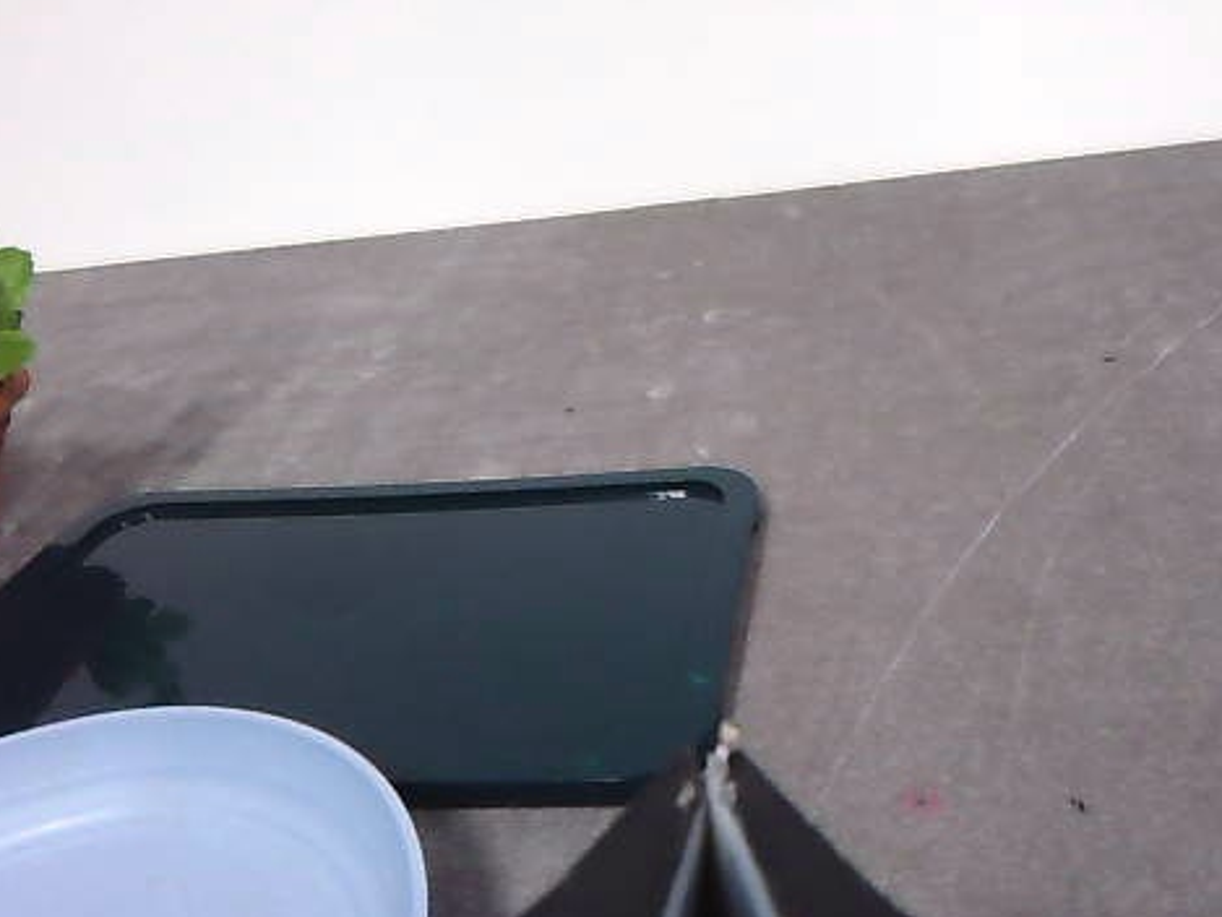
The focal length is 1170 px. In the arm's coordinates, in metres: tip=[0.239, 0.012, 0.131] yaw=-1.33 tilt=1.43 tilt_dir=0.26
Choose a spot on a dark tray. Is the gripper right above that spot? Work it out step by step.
Dark tray: at (415, 621)
Spot straight below the gripper: below the picture
Offset right in the picture: about -0.107 m
Offset up in the picture: about 0.227 m
Picture right, in the arm's axes = (cos(yaw), sin(yaw)) = (cos(-1.33), sin(-1.33)) = (0.238, -0.971)
Picture up, in the arm's axes = (-sin(yaw), cos(yaw)) = (0.971, 0.238)
Move = offset right * picture right + offset up * picture up = -0.107 * (0.238, -0.971) + 0.227 * (0.971, 0.238) = (0.195, 0.158) m
Goal = tip + move = (0.239, 0.012) + (0.195, 0.158) = (0.434, 0.170) m
Distance to move = sqrt(0.195^2 + 0.158^2) = 0.251 m
Lined up (within 0.02 m)? 0.251 >= 0.02, so no
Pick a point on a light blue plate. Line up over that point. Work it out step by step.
Light blue plate: at (118, 900)
Spot straight below the gripper: below the picture
Offset right in the picture: about -0.163 m
Offset up in the picture: about 0.124 m
Picture right, in the arm's axes = (cos(yaw), sin(yaw)) = (cos(-1.33), sin(-1.33)) = (0.238, -0.971)
Picture up, in the arm's axes = (-sin(yaw), cos(yaw)) = (0.971, 0.238)
Move = offset right * picture right + offset up * picture up = -0.163 * (0.238, -0.971) + 0.124 * (0.971, 0.238) = (0.082, 0.188) m
Goal = tip + move = (0.239, 0.012) + (0.082, 0.188) = (0.321, 0.200) m
Distance to move = sqrt(0.082^2 + 0.188^2) = 0.205 m
Lined up before the move (within 0.02 m)? 0.205 >= 0.02, so no
